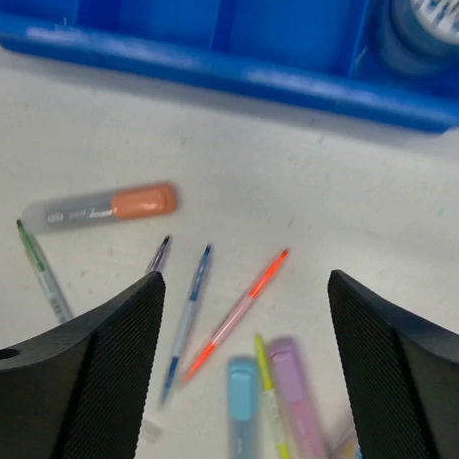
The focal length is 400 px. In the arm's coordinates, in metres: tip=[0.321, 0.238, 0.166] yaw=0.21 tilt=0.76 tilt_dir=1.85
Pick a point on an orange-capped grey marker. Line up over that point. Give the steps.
Orange-capped grey marker: at (102, 206)
Spot straight below the gripper: (261, 225)
Error right in the picture ≈ -0.118 m
Error up in the picture ≈ 0.016 m
Picture right, in the arm's axes = (cos(yaw), sin(yaw)) = (cos(0.21), sin(0.21)) = (0.978, 0.208)
Picture up, in the arm's axes = (-sin(yaw), cos(yaw)) = (-0.208, 0.978)
Move = error right × picture right + error up × picture up = -0.118 × (0.978, 0.208) + 0.016 × (-0.208, 0.978) = (-0.119, -0.009) m
Goal = tip + move = (0.321, 0.238) + (-0.119, -0.009) = (0.202, 0.229) m
Length of the move = √((-0.119)² + (-0.009)²) = 0.119 m
Already lined up (within 0.02 m)? 0.119 ≥ 0.02, so no
